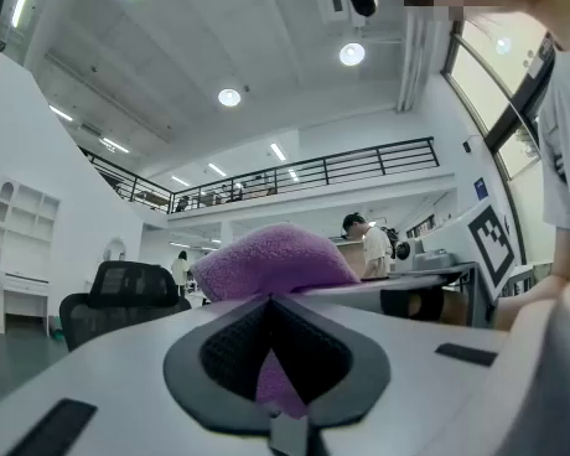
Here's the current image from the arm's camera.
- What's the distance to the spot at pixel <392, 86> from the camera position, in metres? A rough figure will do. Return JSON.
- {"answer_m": 3.52}
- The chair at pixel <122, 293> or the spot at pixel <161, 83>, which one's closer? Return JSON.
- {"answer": "chair at pixel <122, 293>"}
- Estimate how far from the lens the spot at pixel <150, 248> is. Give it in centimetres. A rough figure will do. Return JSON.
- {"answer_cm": 503}
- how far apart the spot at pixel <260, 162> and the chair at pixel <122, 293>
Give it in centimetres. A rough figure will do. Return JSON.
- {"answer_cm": 529}
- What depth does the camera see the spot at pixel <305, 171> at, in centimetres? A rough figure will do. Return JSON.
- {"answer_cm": 429}
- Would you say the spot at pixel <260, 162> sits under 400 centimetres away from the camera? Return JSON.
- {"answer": false}
